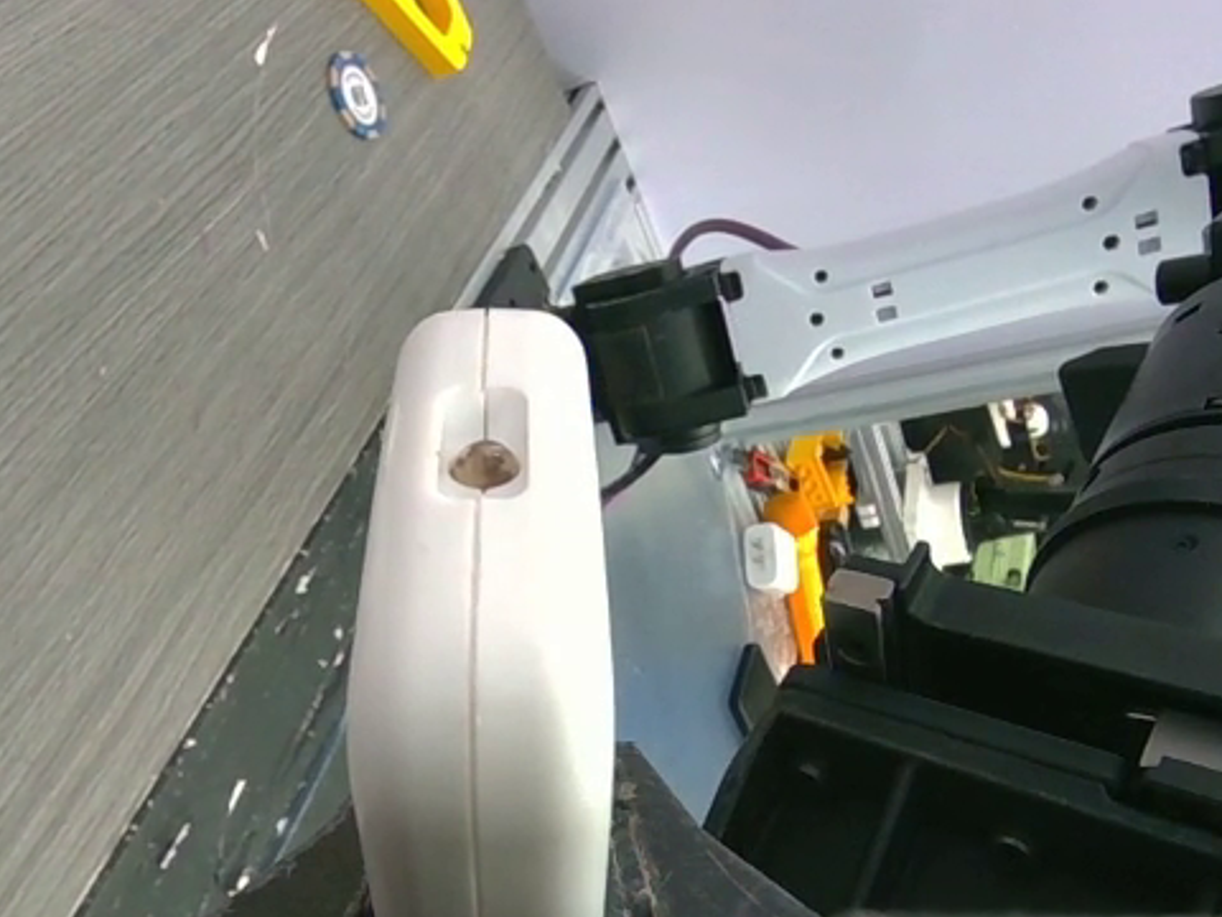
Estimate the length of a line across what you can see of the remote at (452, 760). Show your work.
True size ≈ 1.6 cm
Edges: (350, 760), (612, 760)
Size in pixels = 612 - 350 = 262 px
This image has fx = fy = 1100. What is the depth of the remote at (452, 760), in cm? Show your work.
Depth = focal length * true size / size in pixels = 1100 * 1.6 / 262 = 6.7 cm
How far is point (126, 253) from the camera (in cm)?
39.1
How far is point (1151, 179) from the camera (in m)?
0.435
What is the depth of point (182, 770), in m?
0.387
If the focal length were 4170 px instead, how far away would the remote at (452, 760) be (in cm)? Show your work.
Depth = focal length * true size / size in pixels = 4170 * 1.6 / 262 = 25.5 cm
